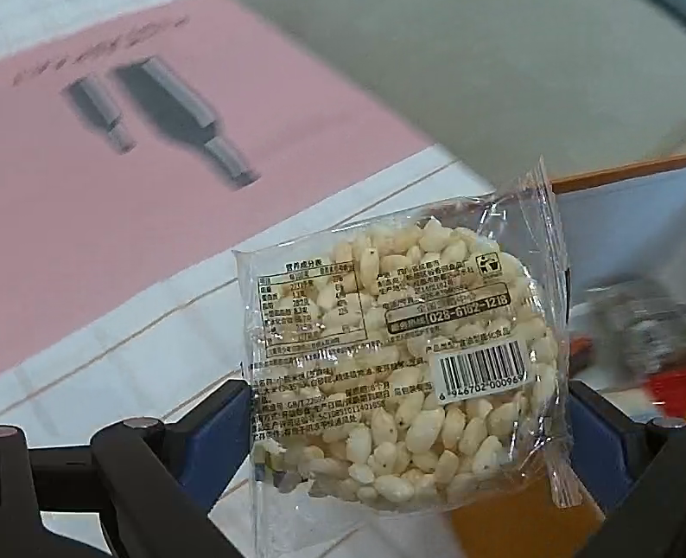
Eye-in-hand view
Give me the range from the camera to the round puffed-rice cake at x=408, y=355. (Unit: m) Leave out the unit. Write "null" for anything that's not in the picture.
0.139
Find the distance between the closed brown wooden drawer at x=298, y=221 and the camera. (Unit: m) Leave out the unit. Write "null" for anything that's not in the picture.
null
